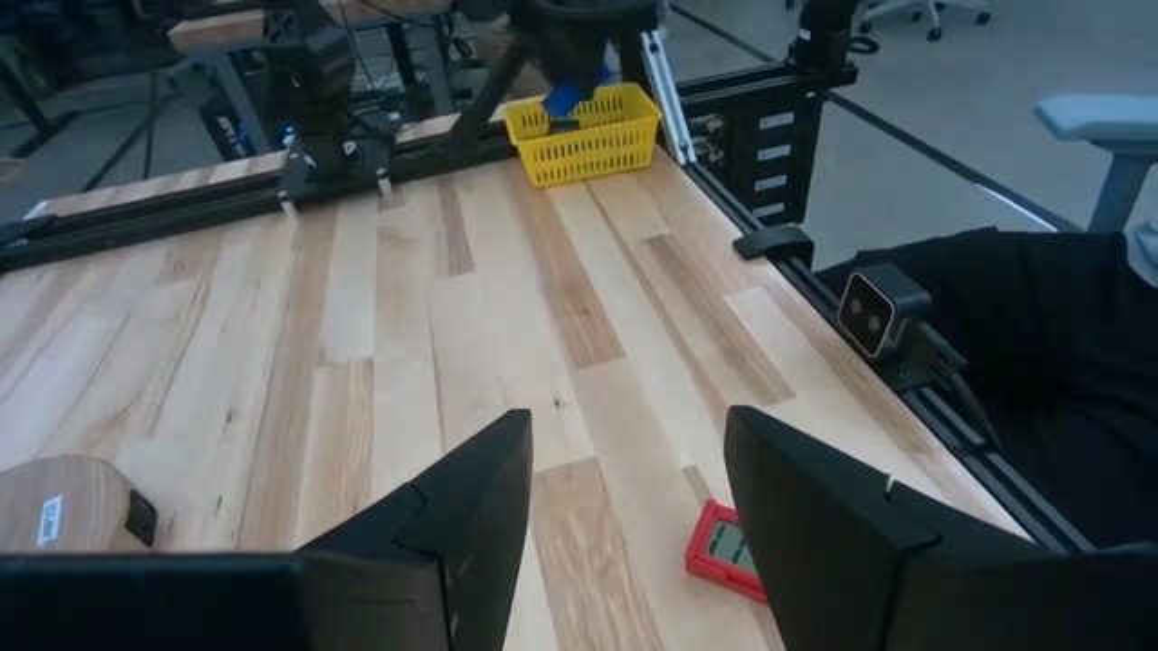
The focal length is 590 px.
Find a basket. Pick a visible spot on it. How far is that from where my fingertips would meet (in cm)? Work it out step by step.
Where the fingertips would meet: pixel (637, 433), depth ≈ 11.0 cm
Basket: pixel (608, 147), depth ≈ 60.6 cm
Ahead = object depth - fingertip depth = 60.6 - 11.0 = 49.6 cm
Right of the fingertips ≈ 1.7 cm
Down from the fingertips ≈ -20.9 cm
Distance = √(ahead² + right² + down²) = √(49.6² + 1.7² + (-20.9)²) = 53.9 cm
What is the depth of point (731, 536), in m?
0.288
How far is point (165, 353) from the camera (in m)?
0.480
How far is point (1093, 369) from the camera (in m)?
0.557
